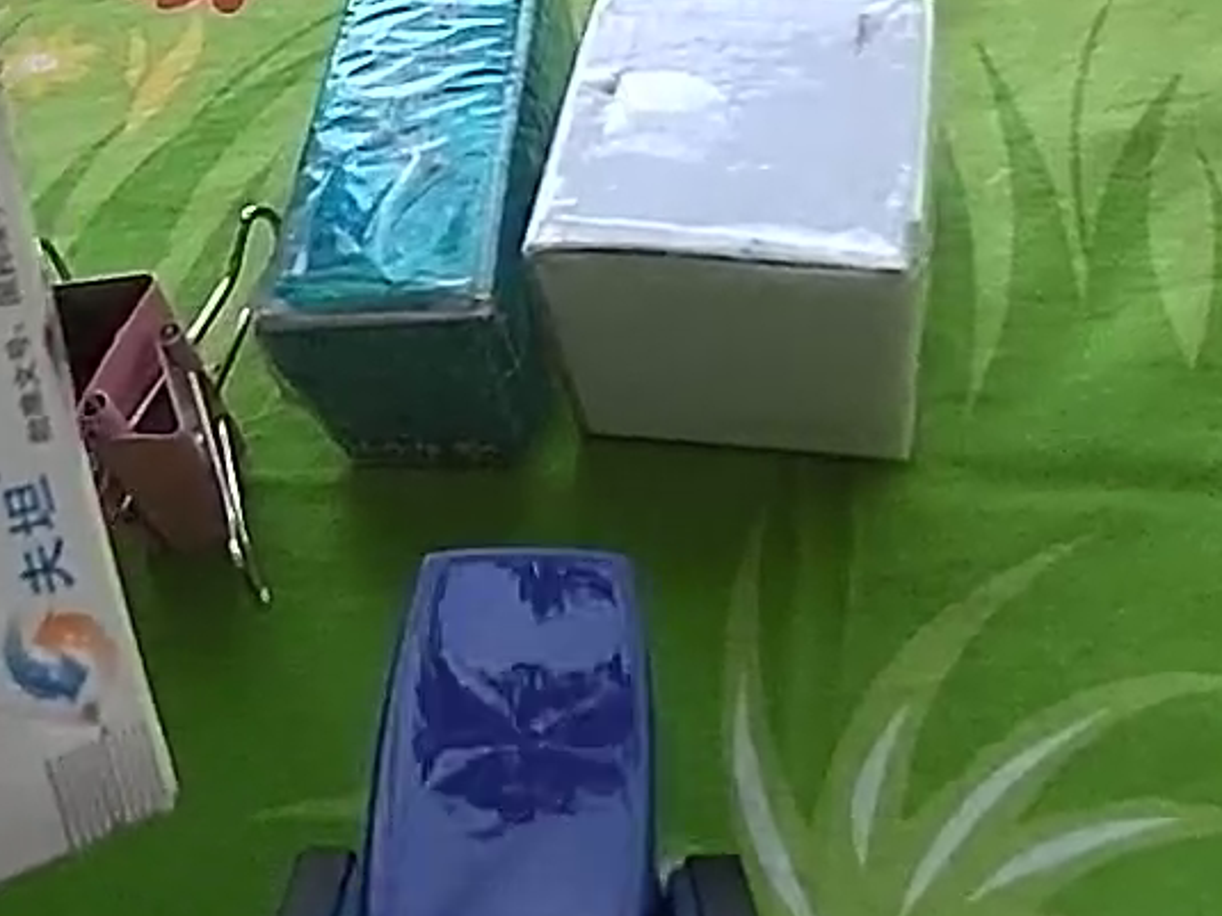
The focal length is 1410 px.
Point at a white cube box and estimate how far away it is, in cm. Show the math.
Pixel: (745, 222)
Edge pixels: (537, 202), (927, 225)
Span in pixels = √((927 - 537)² + (225 - 202)²) = 391 px
Real span ≈ 4.0 cm
Depth = focal length · real span / span in pixels = 1410 · 4.0 / 391 = 14.4 cm
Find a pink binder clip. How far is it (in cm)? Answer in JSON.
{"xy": [151, 428], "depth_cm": 15.5}
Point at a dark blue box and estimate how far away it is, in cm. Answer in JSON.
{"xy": [517, 816], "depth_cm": 11.7}
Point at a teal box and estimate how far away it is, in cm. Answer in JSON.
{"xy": [425, 177], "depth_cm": 15.1}
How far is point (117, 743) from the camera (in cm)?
10.3
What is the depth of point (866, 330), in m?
0.139
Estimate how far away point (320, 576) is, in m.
0.166
